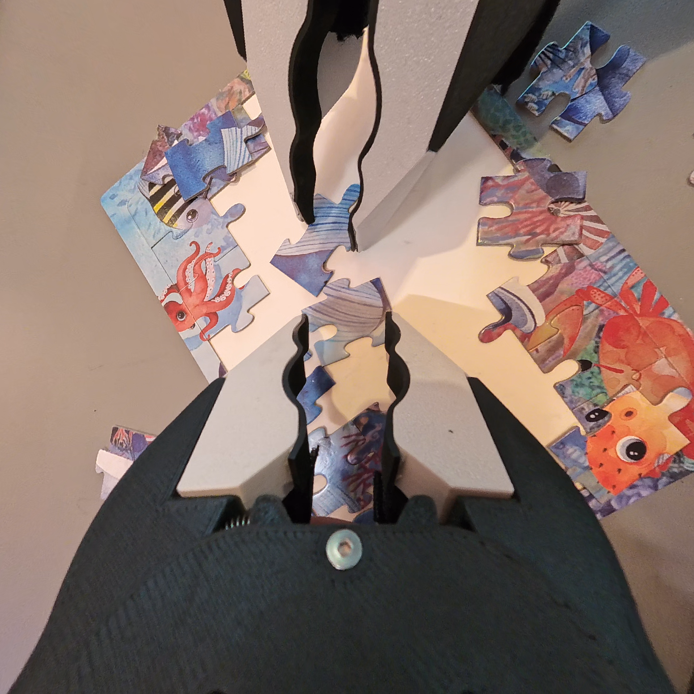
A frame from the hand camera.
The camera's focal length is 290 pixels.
Question: i need the depth for pixel (243, 489)
Answer in mm. Answer in a sentence.
Answer: Measured from the camera, pixel (243, 489) is 62 mm away.

Question: How far does the camera sit from the table @ (622, 174) in mm? Answer in a sentence.
Answer: The depth of the table @ (622, 174) is 139 mm.

Question: More than 300 mm between the camera and the puzzle board @ (432, 270)? Answer yes or no.
Answer: No

